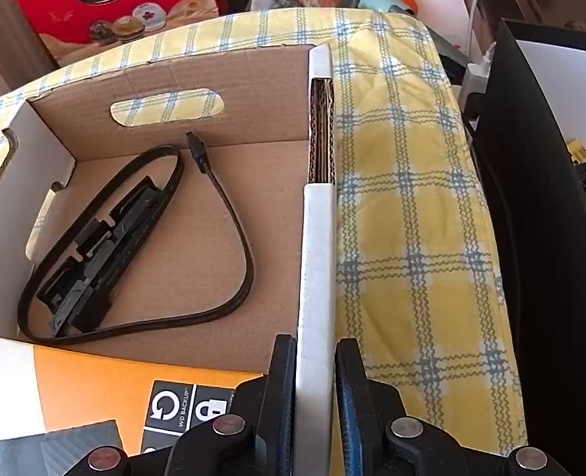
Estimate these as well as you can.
<question>Guess how far the surface at (344, 136) is from the lens.
A) 216 millimeters
B) 109 millimeters</question>
<answer>A</answer>
<question>delta depth the surface at (509, 140) vs the surface at (210, 430)?
A) 135 millimeters
B) 204 millimeters</question>
<answer>A</answer>
<question>If I'm looking through this camera, how far away is the surface at (265, 249)?
A) 1776 millimeters
B) 185 millimeters
C) 393 millimeters
D) 835 millimeters</question>
<answer>B</answer>
<question>How far away does the surface at (316, 215) sit from the point where this was shot?
A) 172 millimeters
B) 118 millimeters</question>
<answer>B</answer>
<question>So how far away from us is the surface at (120, 387) in this picture?
A) 113 millimeters
B) 57 millimeters</question>
<answer>A</answer>
